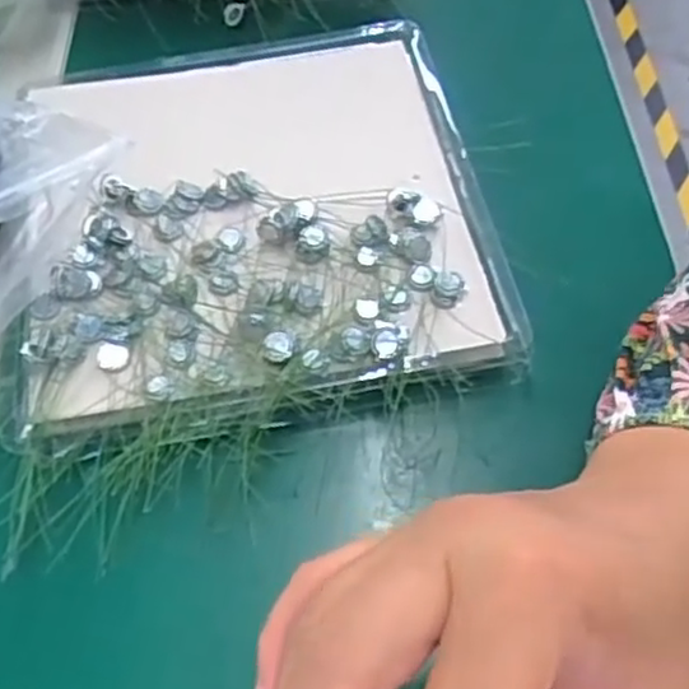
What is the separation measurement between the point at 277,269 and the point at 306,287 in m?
0.016

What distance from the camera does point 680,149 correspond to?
154.7 centimetres

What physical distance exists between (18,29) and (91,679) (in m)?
0.356

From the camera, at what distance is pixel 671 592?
17.9 centimetres

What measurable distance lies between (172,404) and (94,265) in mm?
77

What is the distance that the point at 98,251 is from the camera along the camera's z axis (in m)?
0.361

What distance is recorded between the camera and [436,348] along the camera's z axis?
1.090 feet

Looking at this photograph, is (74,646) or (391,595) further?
(74,646)

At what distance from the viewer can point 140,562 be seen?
0.998 ft

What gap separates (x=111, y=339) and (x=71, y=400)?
0.096 feet

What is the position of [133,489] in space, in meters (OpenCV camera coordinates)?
(-0.079, 0.055, 0.315)

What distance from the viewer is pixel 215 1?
48.6 cm

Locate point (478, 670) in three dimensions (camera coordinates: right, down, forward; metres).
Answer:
(0.026, 0.064, 0.165)

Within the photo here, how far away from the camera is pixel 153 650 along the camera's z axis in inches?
11.49

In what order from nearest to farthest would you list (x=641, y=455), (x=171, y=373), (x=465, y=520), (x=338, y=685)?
(x=338, y=685), (x=465, y=520), (x=641, y=455), (x=171, y=373)

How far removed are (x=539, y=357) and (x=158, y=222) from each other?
0.582 feet

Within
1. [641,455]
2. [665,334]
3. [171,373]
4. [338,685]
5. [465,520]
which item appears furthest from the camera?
[171,373]

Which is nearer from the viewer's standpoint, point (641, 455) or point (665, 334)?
point (641, 455)

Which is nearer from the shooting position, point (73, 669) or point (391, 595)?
point (391, 595)

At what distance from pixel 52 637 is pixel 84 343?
0.113 metres

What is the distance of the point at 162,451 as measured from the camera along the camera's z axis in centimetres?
31.8

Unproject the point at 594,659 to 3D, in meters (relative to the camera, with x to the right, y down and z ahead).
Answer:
(0.052, 0.065, 0.174)

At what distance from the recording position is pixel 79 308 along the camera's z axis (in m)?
0.349
